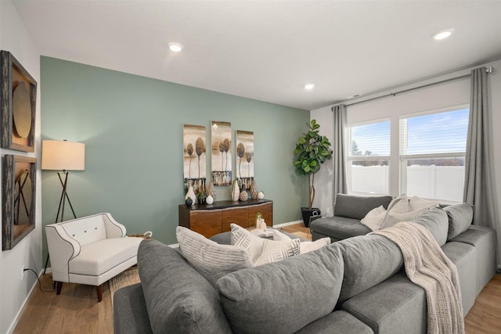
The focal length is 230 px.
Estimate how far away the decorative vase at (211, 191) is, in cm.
397.1
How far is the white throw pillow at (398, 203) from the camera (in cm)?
295.5
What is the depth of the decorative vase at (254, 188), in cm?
448.8
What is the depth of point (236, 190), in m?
4.207
